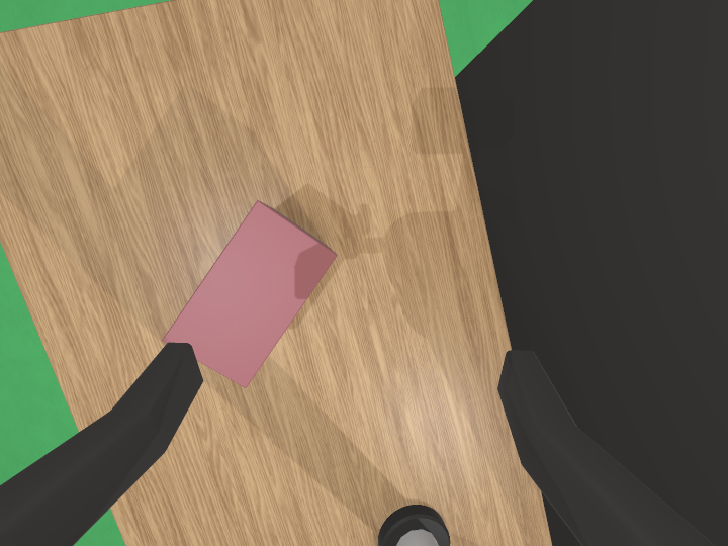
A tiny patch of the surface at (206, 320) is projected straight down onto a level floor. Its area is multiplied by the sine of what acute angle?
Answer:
Approximately 90°
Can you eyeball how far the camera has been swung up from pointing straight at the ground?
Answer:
Approximately 11°
